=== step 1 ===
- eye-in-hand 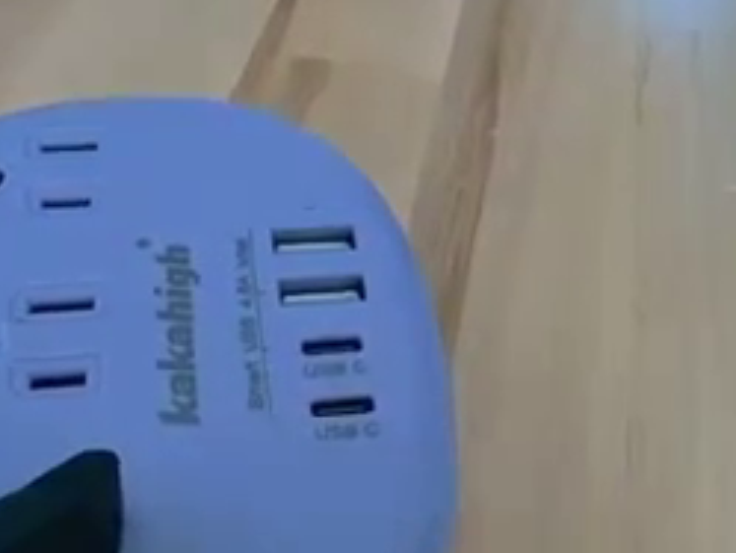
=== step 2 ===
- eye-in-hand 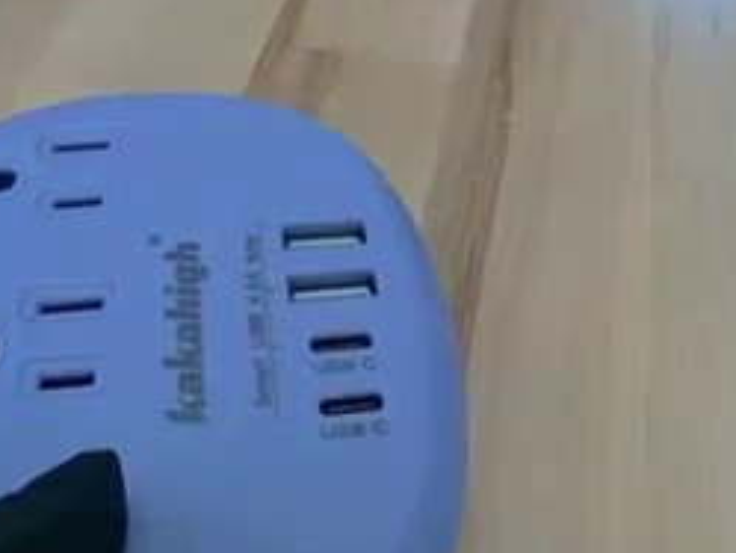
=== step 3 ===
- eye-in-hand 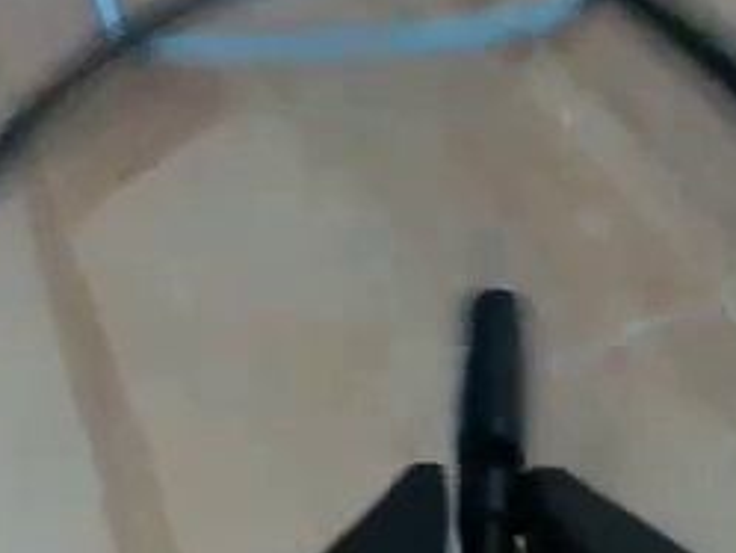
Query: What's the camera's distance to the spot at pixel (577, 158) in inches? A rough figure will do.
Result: 6 inches or so.
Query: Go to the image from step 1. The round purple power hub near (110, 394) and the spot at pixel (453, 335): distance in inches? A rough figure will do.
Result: Around 3 inches, point to point.
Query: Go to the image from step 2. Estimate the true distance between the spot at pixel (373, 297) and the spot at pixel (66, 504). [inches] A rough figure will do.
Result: It comes to 2 inches.
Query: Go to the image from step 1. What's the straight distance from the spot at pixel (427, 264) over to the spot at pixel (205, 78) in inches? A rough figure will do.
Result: Estimated: 3 inches.
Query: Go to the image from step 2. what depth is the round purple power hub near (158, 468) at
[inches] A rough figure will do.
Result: That's 5 inches.
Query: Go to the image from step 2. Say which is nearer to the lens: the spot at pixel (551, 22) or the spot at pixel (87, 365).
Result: The spot at pixel (87, 365) is closer to the camera.
